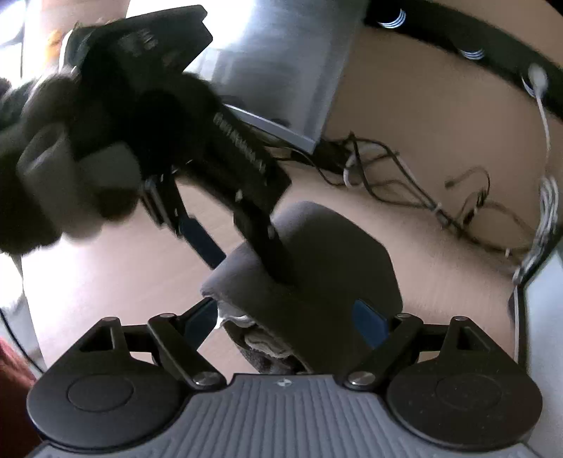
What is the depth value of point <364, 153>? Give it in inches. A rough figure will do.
16 inches from the camera.
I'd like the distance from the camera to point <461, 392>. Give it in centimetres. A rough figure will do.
Roughly 4 centimetres.
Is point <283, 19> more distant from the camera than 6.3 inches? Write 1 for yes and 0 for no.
1
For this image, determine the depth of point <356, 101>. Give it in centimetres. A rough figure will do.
I'd say 42 centimetres.
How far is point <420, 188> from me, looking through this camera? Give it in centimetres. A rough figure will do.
40 centimetres.
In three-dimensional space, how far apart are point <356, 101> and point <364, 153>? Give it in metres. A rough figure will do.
About 0.11 metres.
